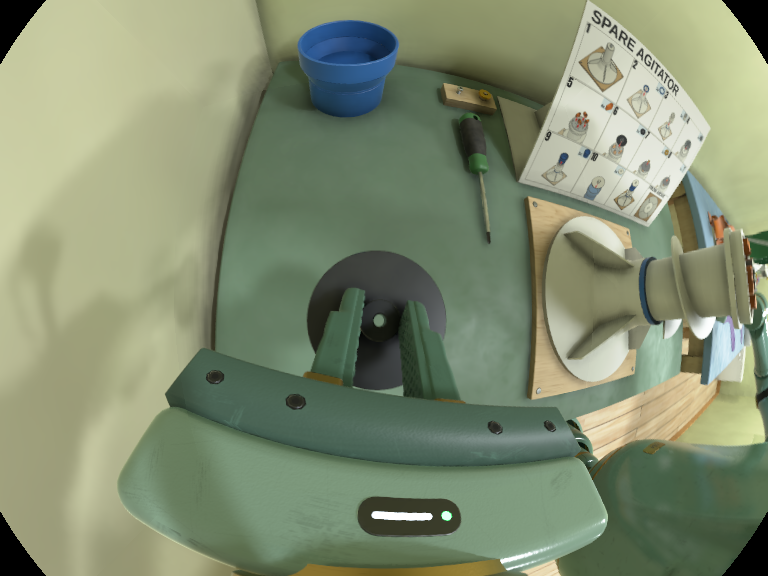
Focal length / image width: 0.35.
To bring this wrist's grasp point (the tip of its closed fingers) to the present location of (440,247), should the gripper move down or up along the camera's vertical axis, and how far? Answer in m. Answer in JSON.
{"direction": "up", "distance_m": 0.062}

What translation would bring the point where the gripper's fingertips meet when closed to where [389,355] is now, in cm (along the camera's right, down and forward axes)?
(0.4, 2.8, 0.5)

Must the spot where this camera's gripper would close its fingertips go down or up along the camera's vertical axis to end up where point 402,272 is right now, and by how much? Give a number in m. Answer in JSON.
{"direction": "up", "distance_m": 0.022}

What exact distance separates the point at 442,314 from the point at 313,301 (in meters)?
0.080

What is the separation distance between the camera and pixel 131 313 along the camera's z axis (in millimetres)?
155

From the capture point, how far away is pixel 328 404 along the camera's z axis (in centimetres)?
5.6

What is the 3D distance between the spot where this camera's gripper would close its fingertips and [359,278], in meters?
0.024

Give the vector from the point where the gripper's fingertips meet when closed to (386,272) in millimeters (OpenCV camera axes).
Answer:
(3, -22, 11)

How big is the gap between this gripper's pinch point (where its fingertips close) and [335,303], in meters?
0.028

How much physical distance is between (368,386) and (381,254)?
0.266ft

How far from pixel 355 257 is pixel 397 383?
81mm

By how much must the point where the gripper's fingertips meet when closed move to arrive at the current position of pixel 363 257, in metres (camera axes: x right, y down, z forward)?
(-0.011, -0.031, 0.010)

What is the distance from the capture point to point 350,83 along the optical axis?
25.3cm

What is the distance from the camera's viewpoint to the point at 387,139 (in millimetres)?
331

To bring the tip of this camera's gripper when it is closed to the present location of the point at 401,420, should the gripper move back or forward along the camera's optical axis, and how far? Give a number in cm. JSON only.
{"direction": "back", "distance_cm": 9.5}

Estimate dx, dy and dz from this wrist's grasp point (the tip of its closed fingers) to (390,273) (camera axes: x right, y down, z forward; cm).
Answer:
(0.5, -2.1, 1.1)

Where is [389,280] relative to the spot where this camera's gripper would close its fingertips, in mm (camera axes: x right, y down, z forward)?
(4, -17, 11)

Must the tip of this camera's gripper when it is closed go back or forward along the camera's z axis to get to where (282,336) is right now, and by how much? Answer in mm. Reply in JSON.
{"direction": "forward", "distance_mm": 134}

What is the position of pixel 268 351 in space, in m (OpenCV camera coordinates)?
(-0.133, 0.073, 0.282)

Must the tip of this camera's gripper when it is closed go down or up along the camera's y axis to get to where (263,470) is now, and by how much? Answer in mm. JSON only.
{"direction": "down", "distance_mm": 20}
